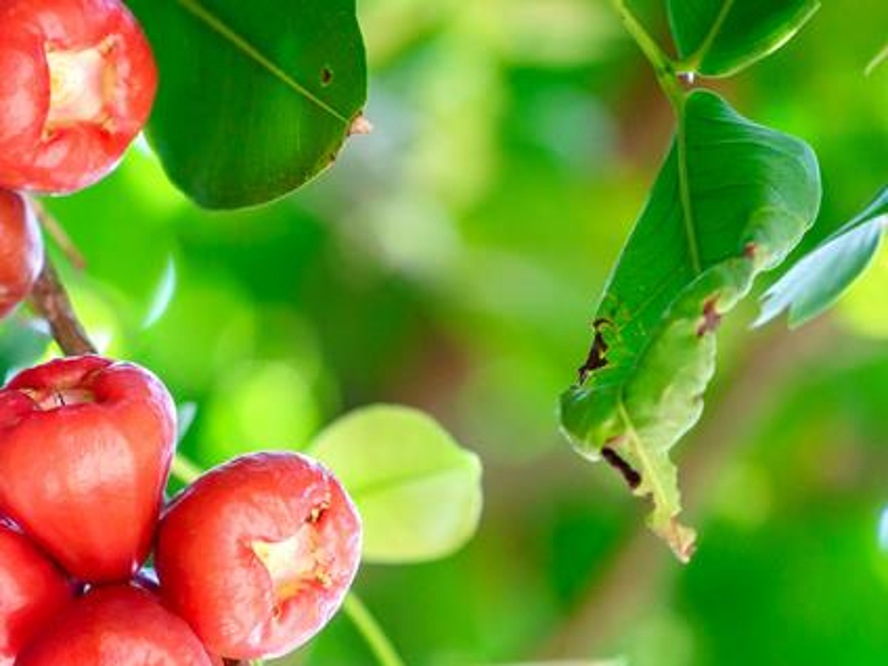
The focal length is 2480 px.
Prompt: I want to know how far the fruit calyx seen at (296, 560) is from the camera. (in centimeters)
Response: 56cm

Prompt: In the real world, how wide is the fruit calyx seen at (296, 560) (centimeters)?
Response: 2cm

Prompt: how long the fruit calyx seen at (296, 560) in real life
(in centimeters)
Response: 3cm

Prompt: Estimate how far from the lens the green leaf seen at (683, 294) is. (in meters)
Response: 0.52m

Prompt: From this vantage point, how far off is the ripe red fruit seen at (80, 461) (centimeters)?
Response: 55cm

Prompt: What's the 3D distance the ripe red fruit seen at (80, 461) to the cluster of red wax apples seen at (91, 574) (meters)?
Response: 0.03m

